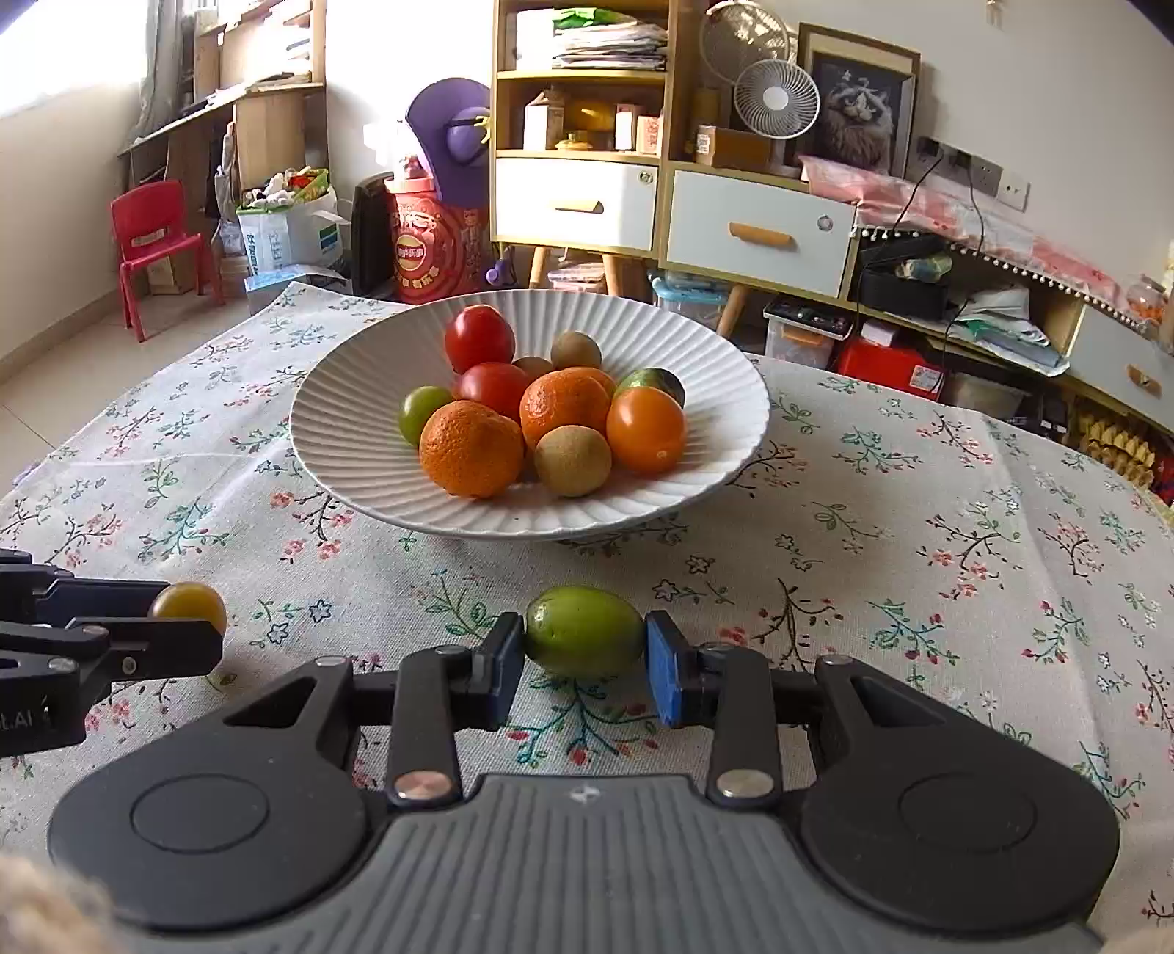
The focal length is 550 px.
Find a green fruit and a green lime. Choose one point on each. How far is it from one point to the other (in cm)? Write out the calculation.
Green fruit: at (580, 630), depth ≈ 13.1 cm
Green lime: at (658, 379), depth ≈ 21.8 cm
Gap across the image ≈ 8.7 cm
Depth gap = 21.8 - 13.1 = 8.7 cm
Straight-line distance = √(gap across the image² + depth gap²) = √(8.7² + 8.7²) = 12.3 cm
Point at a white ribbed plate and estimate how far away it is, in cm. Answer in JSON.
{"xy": [344, 419], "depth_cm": 22.2}
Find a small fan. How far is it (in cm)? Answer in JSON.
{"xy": [776, 97], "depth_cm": 83.7}
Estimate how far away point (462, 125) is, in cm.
101.4
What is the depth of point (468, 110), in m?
1.018
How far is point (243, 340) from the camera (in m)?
0.365
